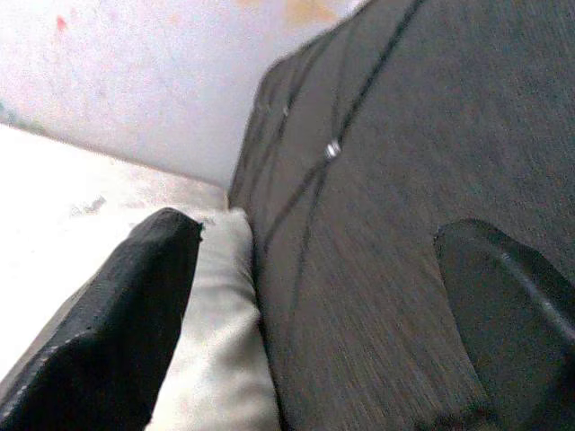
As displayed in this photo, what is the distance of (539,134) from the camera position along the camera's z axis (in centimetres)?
12.1

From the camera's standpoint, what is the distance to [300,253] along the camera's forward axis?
31.0 cm

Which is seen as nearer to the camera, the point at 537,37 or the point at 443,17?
the point at 537,37

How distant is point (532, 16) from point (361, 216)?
122 millimetres

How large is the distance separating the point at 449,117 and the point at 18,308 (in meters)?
0.313

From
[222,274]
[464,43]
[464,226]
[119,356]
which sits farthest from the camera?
[222,274]

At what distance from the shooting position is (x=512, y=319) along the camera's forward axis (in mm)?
70

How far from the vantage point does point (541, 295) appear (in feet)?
0.210

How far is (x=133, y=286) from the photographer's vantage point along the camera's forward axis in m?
0.065

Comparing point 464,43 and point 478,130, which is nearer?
point 478,130

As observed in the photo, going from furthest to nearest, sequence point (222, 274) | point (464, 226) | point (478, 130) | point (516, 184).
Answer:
point (222, 274)
point (478, 130)
point (516, 184)
point (464, 226)

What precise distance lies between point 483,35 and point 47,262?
36.8 cm

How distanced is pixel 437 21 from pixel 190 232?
0.197 metres

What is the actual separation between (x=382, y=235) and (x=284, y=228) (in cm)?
20.1

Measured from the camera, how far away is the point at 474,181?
142 mm

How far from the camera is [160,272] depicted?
0.073 metres

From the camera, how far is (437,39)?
203mm

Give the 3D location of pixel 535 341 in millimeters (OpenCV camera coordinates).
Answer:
(43, 22, 64)

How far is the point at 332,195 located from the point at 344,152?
0.116 ft

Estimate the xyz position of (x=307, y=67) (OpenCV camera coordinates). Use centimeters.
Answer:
(3.0, -21.2, 53.7)

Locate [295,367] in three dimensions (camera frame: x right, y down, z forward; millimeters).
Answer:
(5, 104, 248)

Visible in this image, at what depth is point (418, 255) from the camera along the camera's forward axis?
15.9 cm

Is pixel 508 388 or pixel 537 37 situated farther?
pixel 537 37
